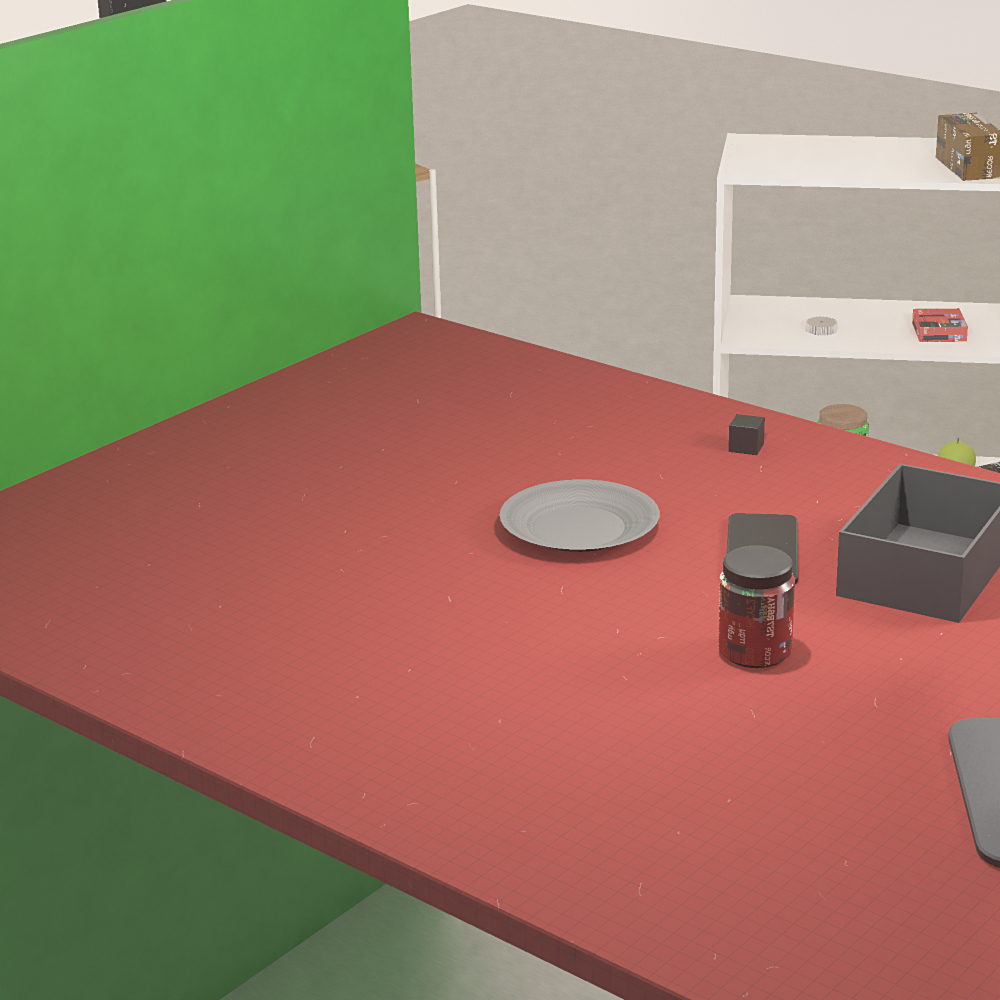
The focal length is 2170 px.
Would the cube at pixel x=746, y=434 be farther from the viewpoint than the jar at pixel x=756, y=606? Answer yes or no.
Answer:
Yes.
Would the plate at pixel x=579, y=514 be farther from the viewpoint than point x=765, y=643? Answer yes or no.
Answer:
Yes.
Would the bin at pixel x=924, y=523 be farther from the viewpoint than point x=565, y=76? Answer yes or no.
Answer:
No.
